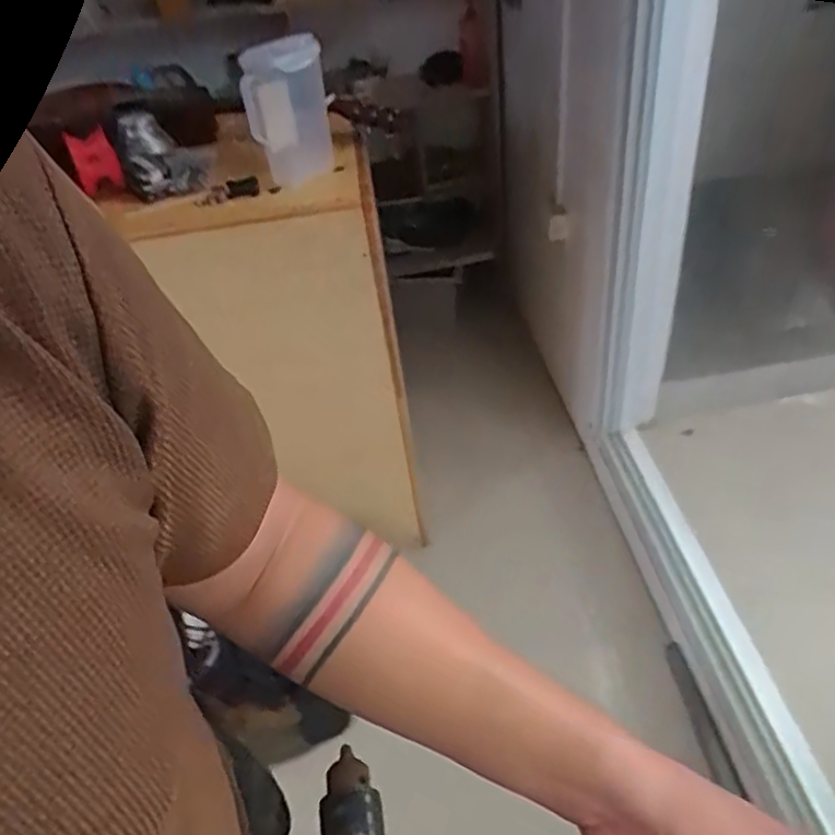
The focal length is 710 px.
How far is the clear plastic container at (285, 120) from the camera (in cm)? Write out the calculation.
Endpoints: (275, 39), (293, 187)
Actual size ≈ 25.3 cm
Size in pixels = √((293 - 275)² + (187 - 39)²) = 149 px
Depth = focal length · actual size / size in pixels = 710 · 25.3 / 149 = 120.6 cm
